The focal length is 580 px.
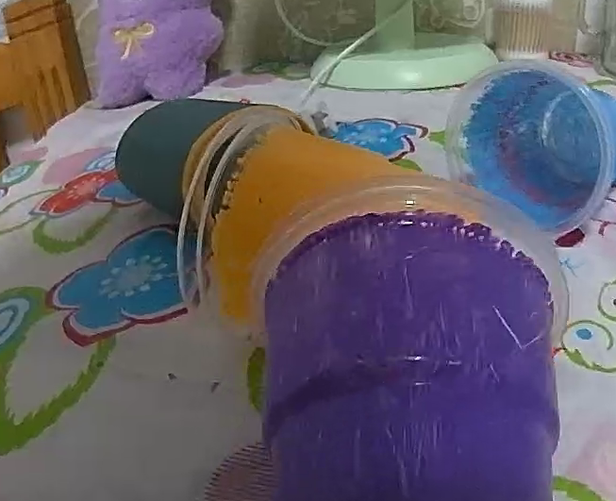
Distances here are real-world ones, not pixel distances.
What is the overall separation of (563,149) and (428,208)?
15.0 cm

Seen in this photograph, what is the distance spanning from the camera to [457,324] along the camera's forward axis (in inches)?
3.84

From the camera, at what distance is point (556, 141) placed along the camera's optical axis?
23.6 cm

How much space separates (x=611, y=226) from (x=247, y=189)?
17.0 cm

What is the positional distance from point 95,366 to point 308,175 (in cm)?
10.9

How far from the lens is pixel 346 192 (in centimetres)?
12.4

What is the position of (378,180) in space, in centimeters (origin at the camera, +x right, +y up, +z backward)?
(1.5, 1.5, -12.4)

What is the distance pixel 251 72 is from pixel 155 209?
329 mm

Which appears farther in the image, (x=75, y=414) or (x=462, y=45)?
(x=462, y=45)

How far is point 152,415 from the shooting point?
0.176 m

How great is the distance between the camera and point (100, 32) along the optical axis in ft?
1.782

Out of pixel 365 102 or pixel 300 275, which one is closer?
pixel 300 275

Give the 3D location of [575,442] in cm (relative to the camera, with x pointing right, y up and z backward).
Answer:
(7.3, -5.1, -14.0)

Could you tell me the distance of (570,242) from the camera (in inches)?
9.05

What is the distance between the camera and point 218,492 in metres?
0.146

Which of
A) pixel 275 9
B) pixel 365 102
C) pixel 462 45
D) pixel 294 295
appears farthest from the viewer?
pixel 275 9

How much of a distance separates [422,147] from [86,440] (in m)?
0.250

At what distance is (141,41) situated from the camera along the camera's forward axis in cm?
52.5

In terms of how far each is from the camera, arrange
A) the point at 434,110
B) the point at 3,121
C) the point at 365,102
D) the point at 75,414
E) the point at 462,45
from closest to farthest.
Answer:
the point at 75,414, the point at 434,110, the point at 365,102, the point at 462,45, the point at 3,121

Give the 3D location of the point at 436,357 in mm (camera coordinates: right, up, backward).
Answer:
(21, -18, -93)

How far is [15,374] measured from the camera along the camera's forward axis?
20.9 cm

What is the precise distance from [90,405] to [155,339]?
0.037 meters

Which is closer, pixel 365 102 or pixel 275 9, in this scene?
pixel 365 102
